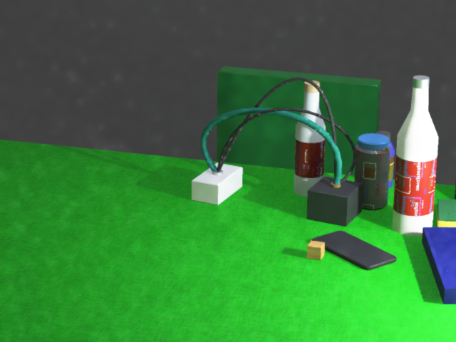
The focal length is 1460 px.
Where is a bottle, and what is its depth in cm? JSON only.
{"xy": [415, 165], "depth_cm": 270.8}
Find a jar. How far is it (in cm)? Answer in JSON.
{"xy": [373, 169], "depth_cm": 283.8}
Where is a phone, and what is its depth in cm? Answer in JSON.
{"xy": [355, 250], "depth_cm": 267.1}
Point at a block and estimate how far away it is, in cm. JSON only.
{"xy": [315, 250], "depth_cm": 264.3}
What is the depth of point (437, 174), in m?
4.885
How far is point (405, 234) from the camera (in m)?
2.762
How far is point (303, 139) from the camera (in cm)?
290.1
